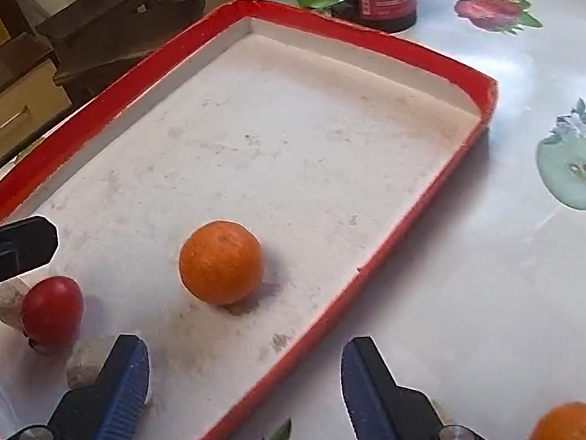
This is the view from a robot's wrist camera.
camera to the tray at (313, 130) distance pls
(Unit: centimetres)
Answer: approx. 26.5 cm
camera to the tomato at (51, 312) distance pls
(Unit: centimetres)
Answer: approx. 19.7 cm
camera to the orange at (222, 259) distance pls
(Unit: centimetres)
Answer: approx. 19.5 cm
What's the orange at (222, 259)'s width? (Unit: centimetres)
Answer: approx. 3.6 cm
